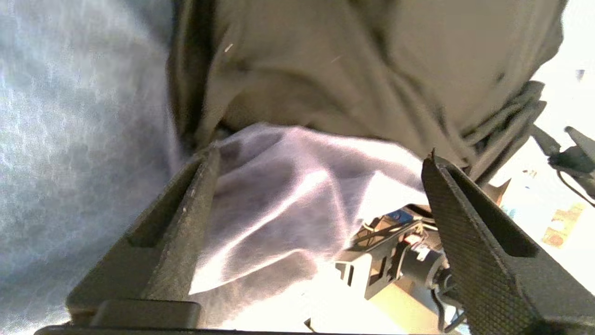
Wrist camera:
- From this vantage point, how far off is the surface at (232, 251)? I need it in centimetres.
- around 15.5cm
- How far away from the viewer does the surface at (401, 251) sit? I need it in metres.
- around 0.619m
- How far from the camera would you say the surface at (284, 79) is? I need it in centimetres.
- around 16.3cm
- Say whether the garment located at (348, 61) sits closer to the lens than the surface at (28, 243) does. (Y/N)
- N
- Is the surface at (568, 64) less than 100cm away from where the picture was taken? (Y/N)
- Y
